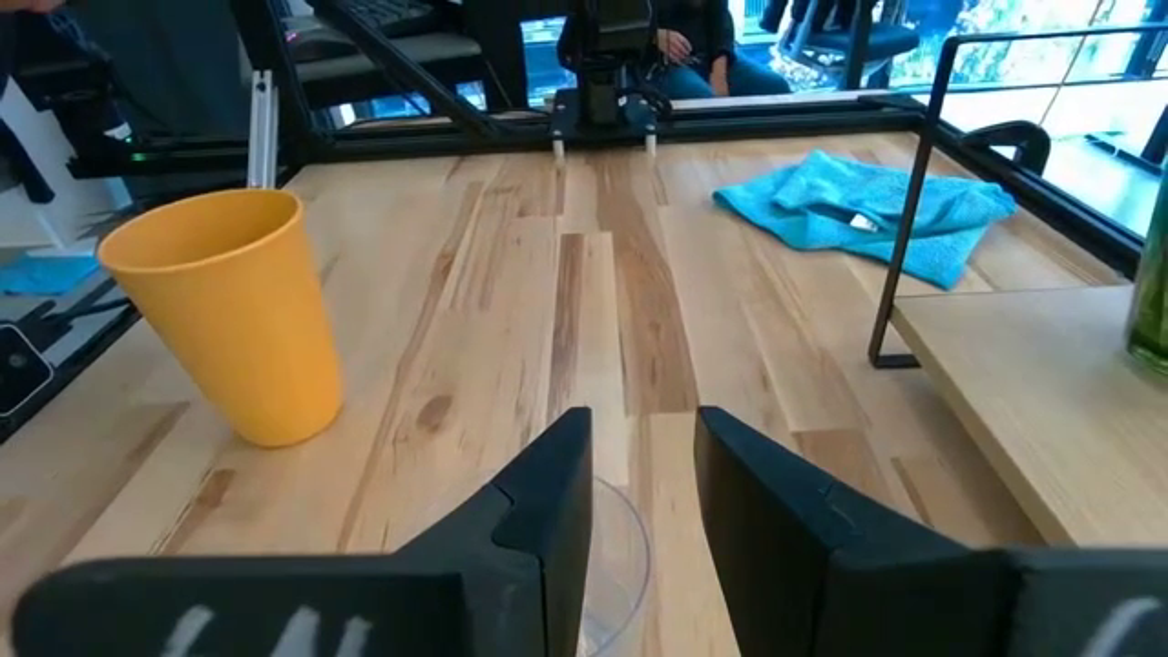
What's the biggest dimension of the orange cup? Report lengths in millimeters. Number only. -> 134
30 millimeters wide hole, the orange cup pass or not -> no
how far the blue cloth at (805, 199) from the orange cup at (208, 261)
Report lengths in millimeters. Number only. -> 451
